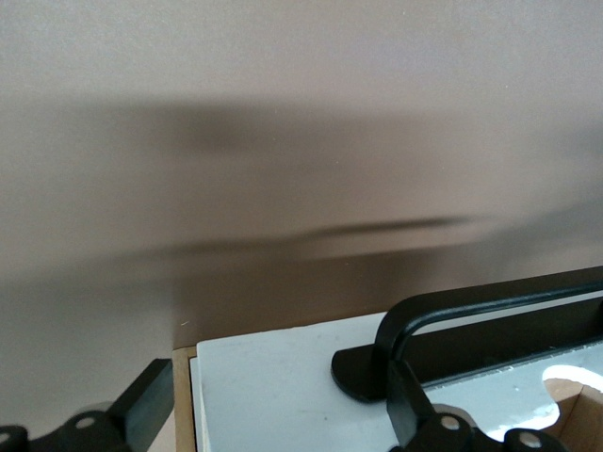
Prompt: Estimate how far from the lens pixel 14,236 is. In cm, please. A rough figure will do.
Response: 23 cm from the camera.

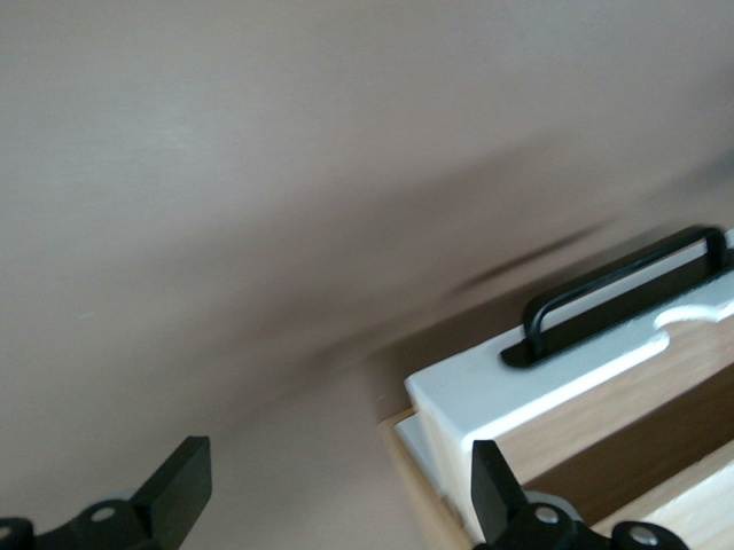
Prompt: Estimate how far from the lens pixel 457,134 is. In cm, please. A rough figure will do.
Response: 40 cm from the camera.

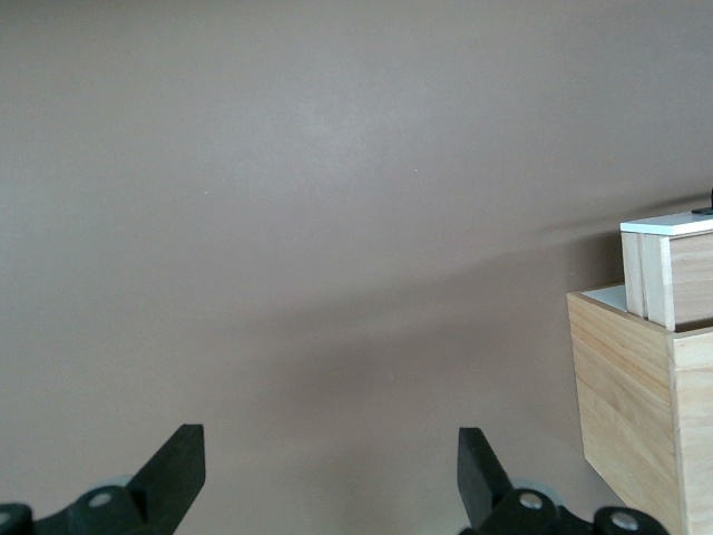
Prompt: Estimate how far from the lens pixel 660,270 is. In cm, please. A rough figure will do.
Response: 42 cm from the camera.

